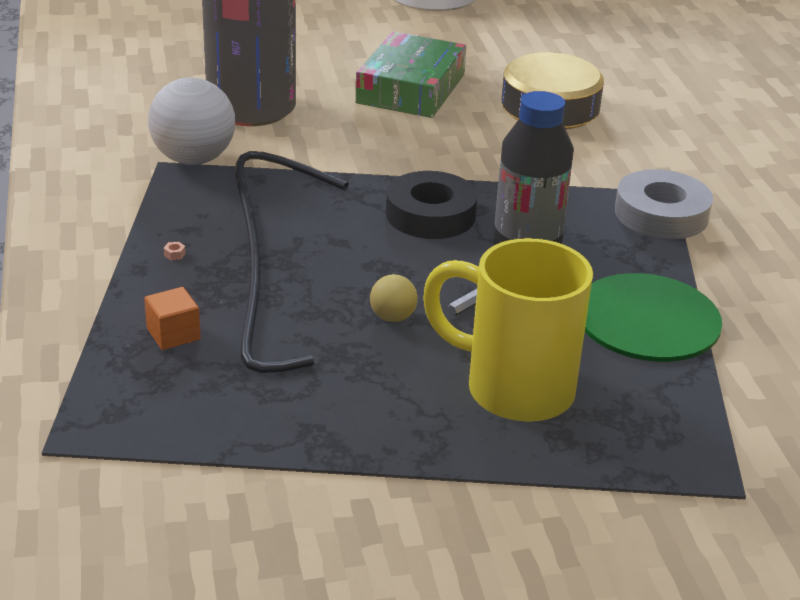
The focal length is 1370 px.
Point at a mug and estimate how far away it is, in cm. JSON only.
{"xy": [519, 328], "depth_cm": 78.9}
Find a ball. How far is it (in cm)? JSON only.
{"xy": [393, 298], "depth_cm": 88.4}
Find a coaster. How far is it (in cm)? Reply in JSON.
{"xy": [651, 317], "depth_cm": 91.4}
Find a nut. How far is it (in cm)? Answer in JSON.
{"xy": [174, 251], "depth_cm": 95.2}
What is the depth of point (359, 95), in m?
1.165
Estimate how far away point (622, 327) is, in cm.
90.4
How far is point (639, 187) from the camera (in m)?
1.028
